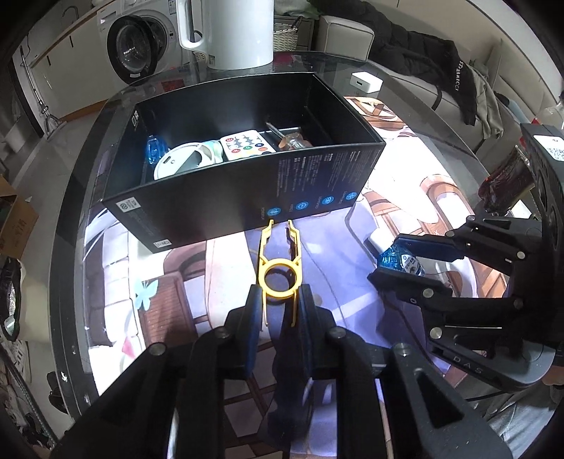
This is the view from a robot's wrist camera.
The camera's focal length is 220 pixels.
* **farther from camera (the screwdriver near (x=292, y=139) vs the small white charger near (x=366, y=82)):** the small white charger
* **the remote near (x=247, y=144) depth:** 187 millimetres
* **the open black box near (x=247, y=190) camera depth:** 122 millimetres
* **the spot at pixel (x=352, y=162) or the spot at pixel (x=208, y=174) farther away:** the spot at pixel (x=352, y=162)
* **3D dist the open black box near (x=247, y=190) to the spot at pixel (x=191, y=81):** 350 millimetres
